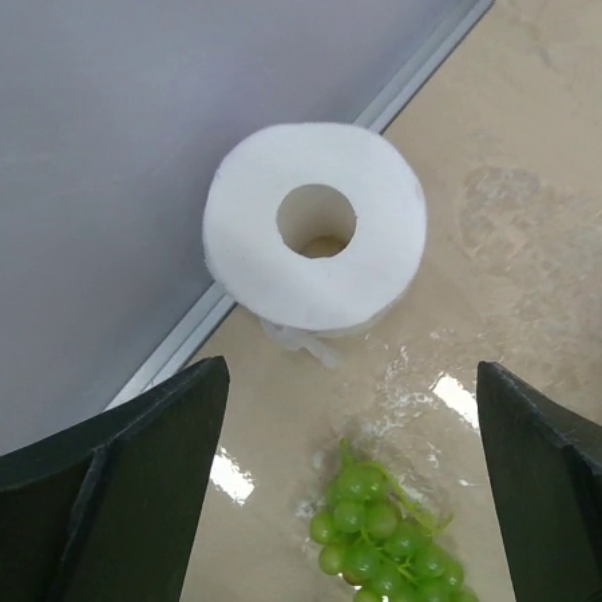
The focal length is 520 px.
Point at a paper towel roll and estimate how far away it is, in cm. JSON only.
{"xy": [300, 187], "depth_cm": 25.8}
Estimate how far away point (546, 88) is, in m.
0.394
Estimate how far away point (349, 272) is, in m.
0.252
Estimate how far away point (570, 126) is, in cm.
39.1
